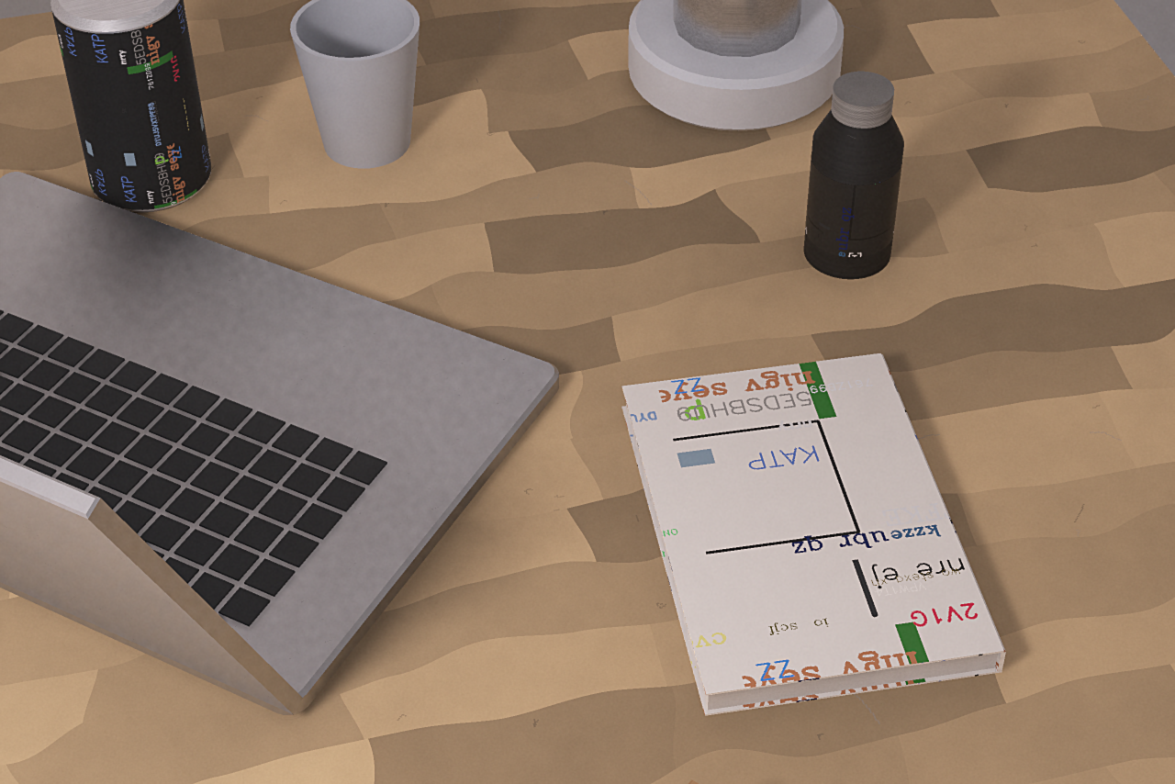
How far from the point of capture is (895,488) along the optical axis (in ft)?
3.05

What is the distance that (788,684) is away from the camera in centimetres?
85.5

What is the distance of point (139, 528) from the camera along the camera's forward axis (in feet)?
3.02

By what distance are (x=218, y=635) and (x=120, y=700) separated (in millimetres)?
120

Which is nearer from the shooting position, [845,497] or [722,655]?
[722,655]

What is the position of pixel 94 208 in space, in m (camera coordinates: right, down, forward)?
(-0.263, -0.098, 1.089)

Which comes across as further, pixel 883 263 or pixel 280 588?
pixel 883 263

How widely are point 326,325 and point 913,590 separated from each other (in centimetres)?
32.5

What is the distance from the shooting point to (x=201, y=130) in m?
1.10

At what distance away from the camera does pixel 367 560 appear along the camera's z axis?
35.65 inches

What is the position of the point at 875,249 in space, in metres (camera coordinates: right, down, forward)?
(0.148, -0.073, 1.049)

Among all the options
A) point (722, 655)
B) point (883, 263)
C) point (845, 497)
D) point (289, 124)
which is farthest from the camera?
point (289, 124)

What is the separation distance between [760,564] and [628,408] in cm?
11.4

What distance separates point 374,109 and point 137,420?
232mm

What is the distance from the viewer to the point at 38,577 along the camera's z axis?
2.748 feet

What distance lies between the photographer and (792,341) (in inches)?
40.38

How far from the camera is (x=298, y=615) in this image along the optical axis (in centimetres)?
88.3
